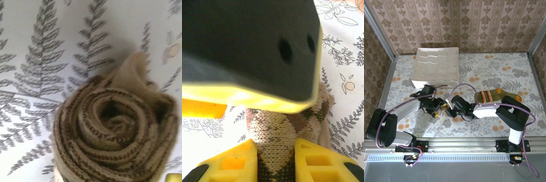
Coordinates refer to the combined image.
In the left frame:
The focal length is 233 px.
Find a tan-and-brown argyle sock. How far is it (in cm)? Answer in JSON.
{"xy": [114, 137], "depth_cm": 7.9}
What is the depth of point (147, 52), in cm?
11.3
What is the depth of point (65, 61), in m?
0.096
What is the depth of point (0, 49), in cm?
8.1
